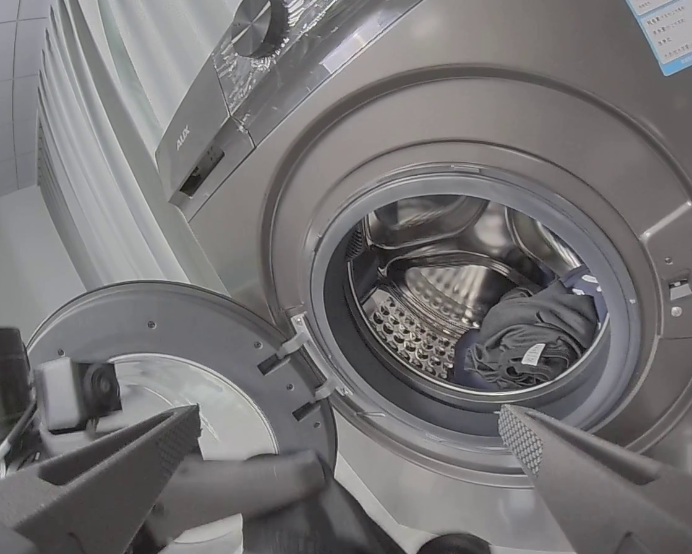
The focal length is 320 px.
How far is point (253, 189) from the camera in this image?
1.076ft

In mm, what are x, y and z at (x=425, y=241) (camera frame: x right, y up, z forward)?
(147, 65, 579)

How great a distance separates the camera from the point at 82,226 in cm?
202.6

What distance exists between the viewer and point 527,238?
1.527 feet

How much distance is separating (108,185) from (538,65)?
186.4 centimetres

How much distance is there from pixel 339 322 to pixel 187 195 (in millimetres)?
265

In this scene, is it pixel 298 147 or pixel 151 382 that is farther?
pixel 151 382

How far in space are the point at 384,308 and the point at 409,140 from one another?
0.448 metres

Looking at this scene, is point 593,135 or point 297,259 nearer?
point 593,135

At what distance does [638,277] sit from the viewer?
0.179 meters

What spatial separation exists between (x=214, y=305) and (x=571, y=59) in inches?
15.87

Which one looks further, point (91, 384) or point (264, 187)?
point (264, 187)

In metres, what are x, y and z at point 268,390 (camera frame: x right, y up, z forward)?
(-0.094, -0.140, 0.382)

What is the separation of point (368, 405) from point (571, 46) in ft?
1.413

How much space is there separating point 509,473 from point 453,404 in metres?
0.114

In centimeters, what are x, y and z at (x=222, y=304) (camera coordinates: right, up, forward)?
(-14.9, -3.4, 37.5)

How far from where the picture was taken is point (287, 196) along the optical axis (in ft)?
1.055

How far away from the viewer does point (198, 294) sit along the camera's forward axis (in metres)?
0.368

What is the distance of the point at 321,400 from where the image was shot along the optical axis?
0.413 metres

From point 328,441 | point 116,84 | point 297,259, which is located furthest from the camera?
point 116,84

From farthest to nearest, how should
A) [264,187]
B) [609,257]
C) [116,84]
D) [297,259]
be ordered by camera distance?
[116,84] → [297,259] → [264,187] → [609,257]

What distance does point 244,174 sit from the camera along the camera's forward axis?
32.2 cm

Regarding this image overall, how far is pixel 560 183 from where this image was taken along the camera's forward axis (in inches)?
7.29
